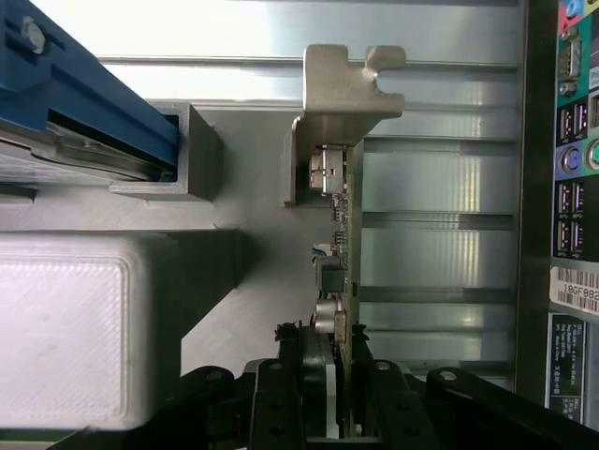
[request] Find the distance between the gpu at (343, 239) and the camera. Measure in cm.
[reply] 12.2 centimetres
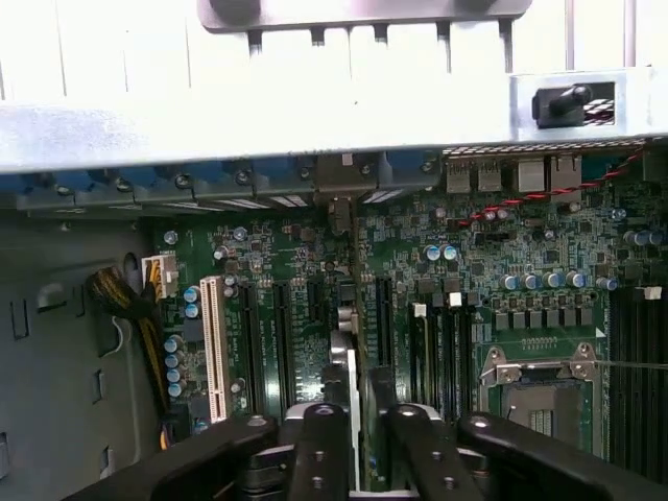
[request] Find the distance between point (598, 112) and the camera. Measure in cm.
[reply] 9.6 centimetres
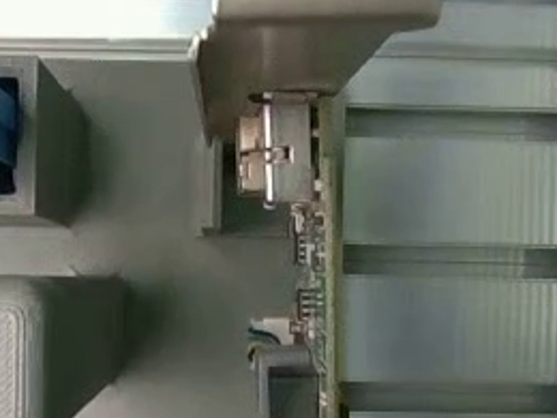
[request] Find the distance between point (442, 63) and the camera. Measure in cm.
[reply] 24.9 centimetres
